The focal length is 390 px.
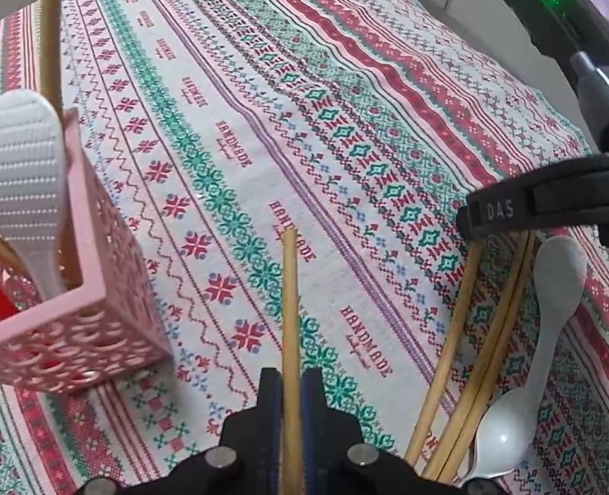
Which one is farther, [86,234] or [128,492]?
[86,234]

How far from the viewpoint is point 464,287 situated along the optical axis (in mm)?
204

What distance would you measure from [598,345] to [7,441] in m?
0.364

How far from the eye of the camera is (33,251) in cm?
11.4

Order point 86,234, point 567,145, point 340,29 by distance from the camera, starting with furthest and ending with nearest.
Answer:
point 340,29 → point 567,145 → point 86,234

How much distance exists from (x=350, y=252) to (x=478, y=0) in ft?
2.848

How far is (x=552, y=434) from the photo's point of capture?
0.172 metres

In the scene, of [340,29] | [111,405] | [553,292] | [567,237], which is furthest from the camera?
[340,29]

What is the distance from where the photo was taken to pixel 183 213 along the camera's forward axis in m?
0.211

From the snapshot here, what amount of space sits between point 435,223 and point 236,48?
8.37 inches

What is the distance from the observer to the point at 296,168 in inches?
9.13

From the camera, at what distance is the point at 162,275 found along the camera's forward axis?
19.4cm

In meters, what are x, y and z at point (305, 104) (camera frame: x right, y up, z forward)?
(0.001, 0.098, 0.253)

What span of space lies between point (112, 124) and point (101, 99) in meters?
0.036

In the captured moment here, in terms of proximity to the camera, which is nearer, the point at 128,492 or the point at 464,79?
the point at 128,492

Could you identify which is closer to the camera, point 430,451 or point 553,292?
point 430,451

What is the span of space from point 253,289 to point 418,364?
93 mm

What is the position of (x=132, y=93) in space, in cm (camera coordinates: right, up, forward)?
(-13.0, 12.1, 25.9)

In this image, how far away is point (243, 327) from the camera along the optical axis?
18.6 centimetres

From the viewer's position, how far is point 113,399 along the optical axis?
16.2cm

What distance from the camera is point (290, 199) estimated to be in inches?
8.72

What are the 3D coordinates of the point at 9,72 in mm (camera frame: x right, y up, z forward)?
(-292, 187, 275)

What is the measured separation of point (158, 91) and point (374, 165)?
0.168 meters
